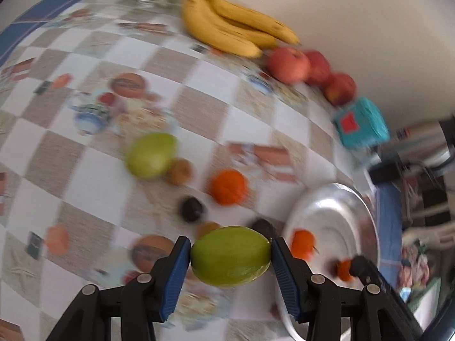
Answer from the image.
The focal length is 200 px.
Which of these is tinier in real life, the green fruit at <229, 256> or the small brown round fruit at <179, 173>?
The small brown round fruit.
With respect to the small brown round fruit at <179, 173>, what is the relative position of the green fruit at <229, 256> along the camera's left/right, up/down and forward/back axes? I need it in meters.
Right 0.045 m; down 0.051 m; back 0.073 m.
